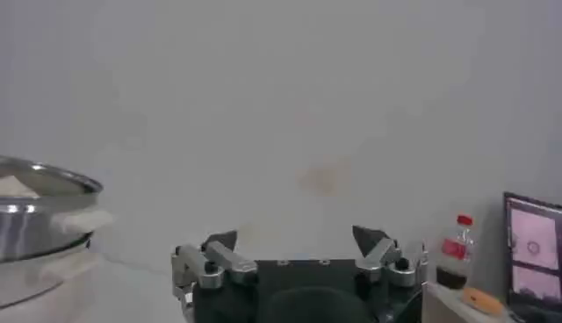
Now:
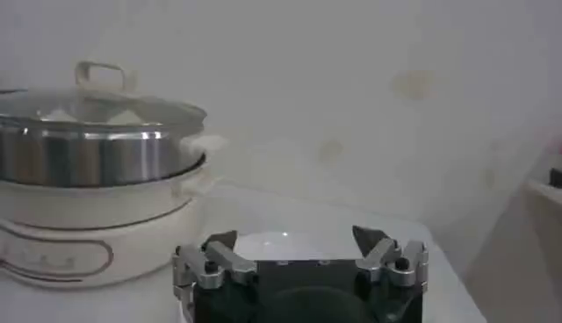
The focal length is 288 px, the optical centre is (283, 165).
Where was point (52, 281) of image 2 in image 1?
out of view
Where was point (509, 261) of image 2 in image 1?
out of view
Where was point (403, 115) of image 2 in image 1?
[312, 207]
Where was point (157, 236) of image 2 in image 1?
out of view
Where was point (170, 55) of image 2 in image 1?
[91, 124]
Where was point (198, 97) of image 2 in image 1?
[113, 169]
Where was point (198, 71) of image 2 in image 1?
[117, 143]
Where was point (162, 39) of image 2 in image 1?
[86, 108]
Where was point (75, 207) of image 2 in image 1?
out of view
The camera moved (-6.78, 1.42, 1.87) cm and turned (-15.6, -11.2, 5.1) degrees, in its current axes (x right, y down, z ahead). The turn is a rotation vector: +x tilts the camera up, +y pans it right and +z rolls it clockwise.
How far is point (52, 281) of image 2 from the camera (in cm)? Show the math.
Same point in image 1: out of view, so can't triangulate
Estimated depth ≈ 36.1 cm
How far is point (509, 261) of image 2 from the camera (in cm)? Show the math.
Same point in image 1: out of view, so can't triangulate
Estimated depth ≈ 70.3 cm
